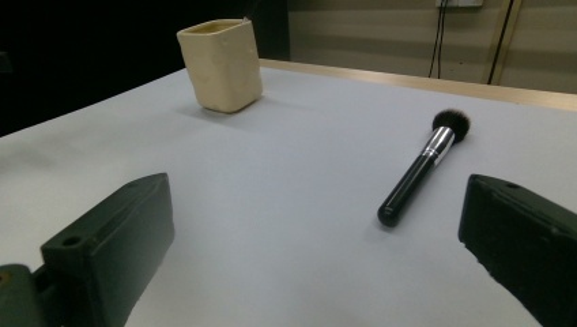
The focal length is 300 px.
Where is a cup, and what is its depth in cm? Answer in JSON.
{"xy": [217, 42], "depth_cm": 35.7}
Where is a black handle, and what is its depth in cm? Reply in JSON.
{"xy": [389, 210], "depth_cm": 21.4}
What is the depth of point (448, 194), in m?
0.238
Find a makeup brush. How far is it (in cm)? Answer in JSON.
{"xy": [451, 123], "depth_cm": 28.7}
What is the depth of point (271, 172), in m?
0.292
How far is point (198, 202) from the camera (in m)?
0.269
